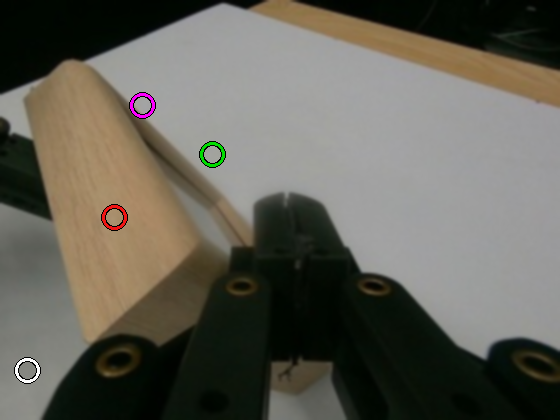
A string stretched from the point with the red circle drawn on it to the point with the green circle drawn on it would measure 8.4 inches.
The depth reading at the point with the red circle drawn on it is 3.3 inches.
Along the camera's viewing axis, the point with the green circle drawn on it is 11.4 inches out.
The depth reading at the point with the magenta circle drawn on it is 13.7 inches.
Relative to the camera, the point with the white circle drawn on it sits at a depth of 7.1 inches.
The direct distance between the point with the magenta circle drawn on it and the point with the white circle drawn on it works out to 9.7 inches.
